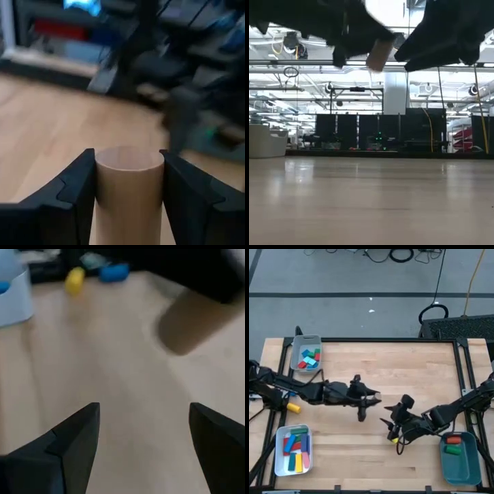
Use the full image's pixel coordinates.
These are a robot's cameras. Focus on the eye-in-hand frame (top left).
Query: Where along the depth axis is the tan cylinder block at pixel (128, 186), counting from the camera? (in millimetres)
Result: Depth: 84 mm.
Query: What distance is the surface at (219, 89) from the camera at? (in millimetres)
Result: Maybe 174 mm.
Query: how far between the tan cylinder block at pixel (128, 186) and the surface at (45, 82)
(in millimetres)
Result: They're about 521 mm apart.
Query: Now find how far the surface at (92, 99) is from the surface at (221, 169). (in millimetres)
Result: Just about 311 mm.
